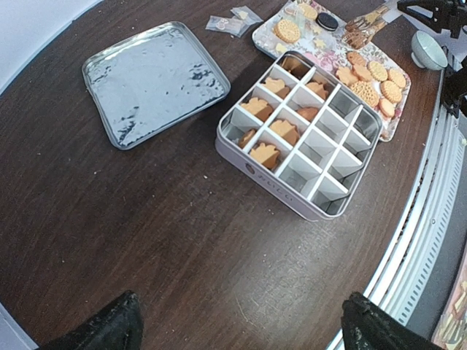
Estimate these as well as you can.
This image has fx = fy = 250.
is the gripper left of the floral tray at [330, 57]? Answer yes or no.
yes
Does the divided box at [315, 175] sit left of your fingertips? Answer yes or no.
no
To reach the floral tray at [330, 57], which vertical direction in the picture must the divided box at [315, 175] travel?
up
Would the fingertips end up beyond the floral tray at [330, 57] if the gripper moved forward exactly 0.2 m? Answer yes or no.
no
